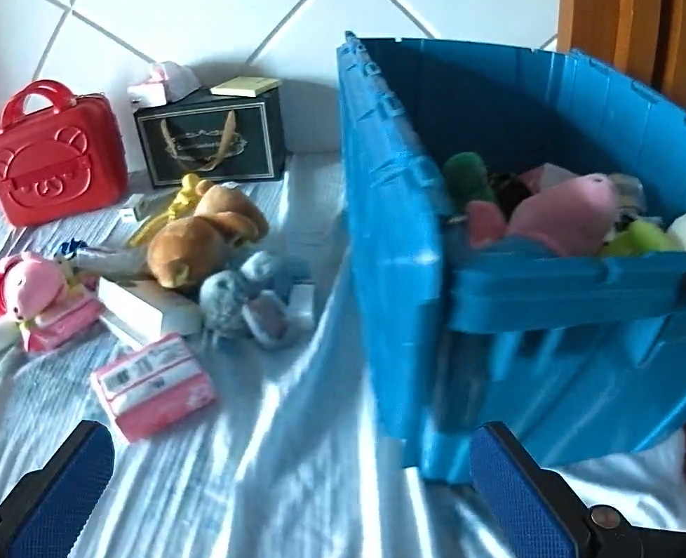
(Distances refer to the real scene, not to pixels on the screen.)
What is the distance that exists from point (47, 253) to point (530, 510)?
871mm

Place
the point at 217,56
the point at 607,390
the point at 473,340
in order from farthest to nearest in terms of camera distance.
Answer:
the point at 217,56, the point at 607,390, the point at 473,340

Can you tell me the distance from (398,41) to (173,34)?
0.484 meters

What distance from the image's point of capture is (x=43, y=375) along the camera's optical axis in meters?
0.473

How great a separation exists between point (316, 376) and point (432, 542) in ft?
0.730

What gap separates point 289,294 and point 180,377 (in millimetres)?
181

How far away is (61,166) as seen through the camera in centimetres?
69.7

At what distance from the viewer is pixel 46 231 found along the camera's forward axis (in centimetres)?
75.5

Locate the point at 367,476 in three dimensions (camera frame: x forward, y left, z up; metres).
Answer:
(0.386, -0.027, -0.189)

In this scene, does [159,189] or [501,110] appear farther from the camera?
[159,189]

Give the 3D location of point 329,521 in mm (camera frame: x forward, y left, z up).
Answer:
(353, 8, -222)

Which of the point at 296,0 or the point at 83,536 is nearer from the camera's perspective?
the point at 83,536

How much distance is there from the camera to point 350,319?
544 mm

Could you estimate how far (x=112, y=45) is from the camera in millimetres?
747

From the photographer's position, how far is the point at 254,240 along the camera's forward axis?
2.001 ft

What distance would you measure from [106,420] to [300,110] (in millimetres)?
727

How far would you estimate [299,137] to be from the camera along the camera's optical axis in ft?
3.056

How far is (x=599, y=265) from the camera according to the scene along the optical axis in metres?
0.168

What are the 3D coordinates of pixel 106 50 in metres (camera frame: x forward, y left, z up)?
(0.751, 0.499, 0.512)

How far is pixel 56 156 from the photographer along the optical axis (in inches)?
26.86

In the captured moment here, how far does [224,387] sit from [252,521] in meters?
0.164

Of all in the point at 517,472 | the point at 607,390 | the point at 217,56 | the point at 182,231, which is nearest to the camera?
the point at 517,472
